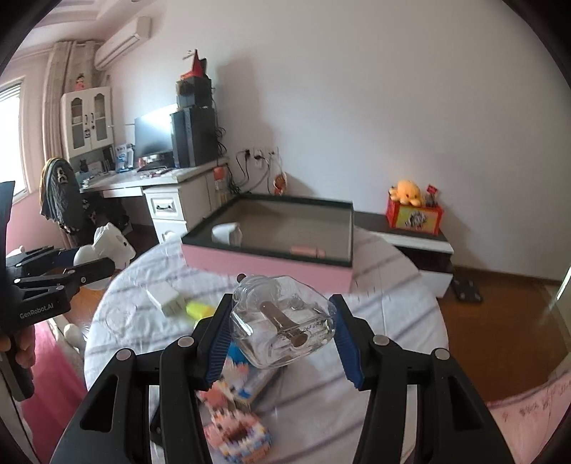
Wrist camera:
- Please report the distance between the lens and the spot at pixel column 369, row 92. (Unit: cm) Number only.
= 99.7
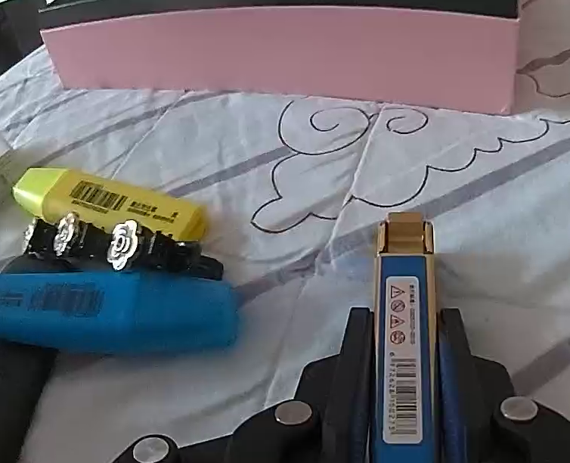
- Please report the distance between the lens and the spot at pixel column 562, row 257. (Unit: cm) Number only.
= 12.5
